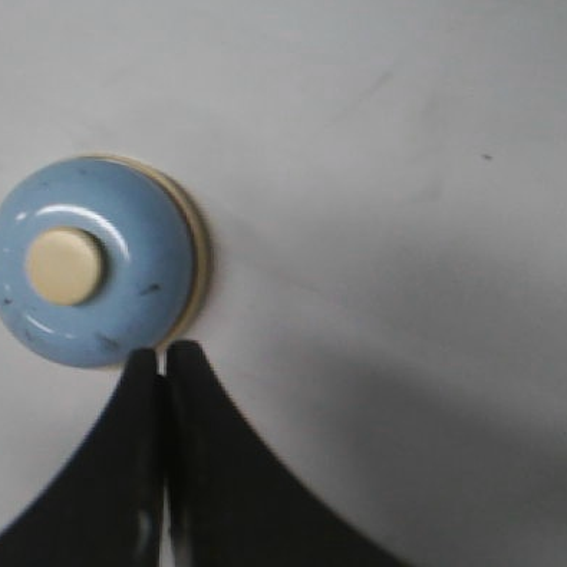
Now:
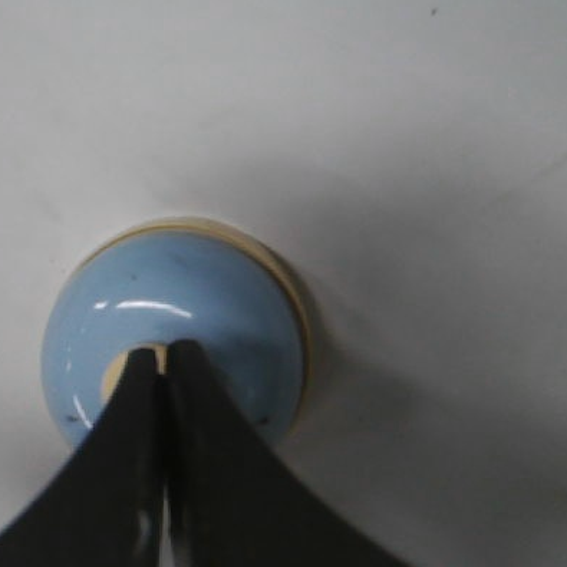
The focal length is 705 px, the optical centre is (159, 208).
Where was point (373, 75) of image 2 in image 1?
[233, 31]
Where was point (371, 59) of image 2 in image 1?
[230, 20]
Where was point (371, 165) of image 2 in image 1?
[238, 102]
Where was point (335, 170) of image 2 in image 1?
[211, 108]
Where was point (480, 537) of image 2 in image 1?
[352, 391]
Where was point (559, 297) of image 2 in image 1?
[391, 190]
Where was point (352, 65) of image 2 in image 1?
[216, 25]
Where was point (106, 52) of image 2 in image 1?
[26, 34]
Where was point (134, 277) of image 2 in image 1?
[47, 190]
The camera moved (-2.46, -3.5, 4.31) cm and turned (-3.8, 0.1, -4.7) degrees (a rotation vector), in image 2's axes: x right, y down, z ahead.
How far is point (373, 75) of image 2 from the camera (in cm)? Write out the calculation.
Match in image 1: (233, 31)
Lens distortion: small
Without the rotation = (233, 31) rotated by (3.8, -0.1, 4.7) degrees = (250, -13)
Parallax in x = 250 - 373 = -123 px
Pixels from centre = 250 - 159 = 91 px
Depth = (focal length * move right - pixels from centre * move ahead) / parallax = (705 * (-2.46) - 91 * 4.31) / (-123) = (-1734.3 - 392.21) / (-123) = -2126.51 / (-123) = 17.3 cm
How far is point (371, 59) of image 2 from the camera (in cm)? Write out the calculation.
Match in image 1: (230, 20)
Lens distortion: small
Without the rotation = (230, 20) rotated by (3.8, -0.1, 4.7) degrees = (248, -24)
Parallax in x = 248 - 371 = -123 px
Pixels from centre = 248 - 159 = 89 px
Depth = (focal length * move right - pixels from centre * move ahead) / parallax = (705 * (-2.46) - 89 * 4.31) / (-123) = (-1734.3 - 383.59) / (-123) = -2117.89 / (-123) = 17.2 cm
